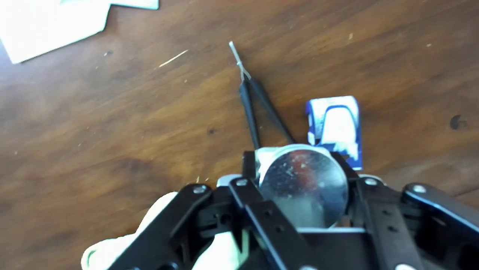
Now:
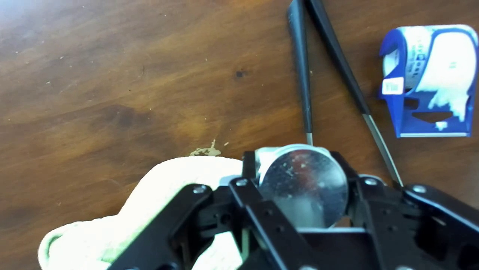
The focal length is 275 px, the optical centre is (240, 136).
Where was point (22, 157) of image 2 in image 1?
[64, 197]
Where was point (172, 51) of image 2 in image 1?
[163, 119]
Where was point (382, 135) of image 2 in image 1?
hidden
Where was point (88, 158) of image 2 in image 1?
[111, 195]
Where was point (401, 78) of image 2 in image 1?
[313, 134]
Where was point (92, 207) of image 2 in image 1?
[116, 229]
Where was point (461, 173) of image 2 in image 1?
hidden
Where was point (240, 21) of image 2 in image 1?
[208, 97]
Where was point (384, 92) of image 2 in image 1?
[308, 140]
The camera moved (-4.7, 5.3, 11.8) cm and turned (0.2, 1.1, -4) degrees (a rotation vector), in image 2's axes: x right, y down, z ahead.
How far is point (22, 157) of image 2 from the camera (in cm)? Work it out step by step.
In image 1: (64, 197)
Lens distortion: small
Corrected for the turn = (64, 197) rotated by (-0.2, -1.1, 4) degrees = (52, 186)
Disparity in x = 52 − 22 = 30 px
Pixels from centre = 52 − 240 = -188 px
Depth = (focal length × move right − pixels from centre × move ahead) / disparity = (275 × (-4.7) − (-188) × 11.8) / 30 = (-1292.5 − (-2218.4)) / 30 = 925.9 / 30 = 30.9 cm
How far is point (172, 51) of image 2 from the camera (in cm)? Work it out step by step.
In image 1: (163, 119)
Lens distortion: small
Corrected for the turn = (163, 119) rotated by (-0.2, -1.1, 4) degrees = (159, 114)
Disparity in y = 114 − 51 = 63 px
Pixels from centre = 114 − 136 = -22 px
Depth = (focal length × move down − pixels from centre × move ahead) / disparity = (275 × 5.3 − (-22) × 11.8) / 63 = (1457.5 − (-259.6)) / 63 = 1717.1 / 63 = 27.3 cm
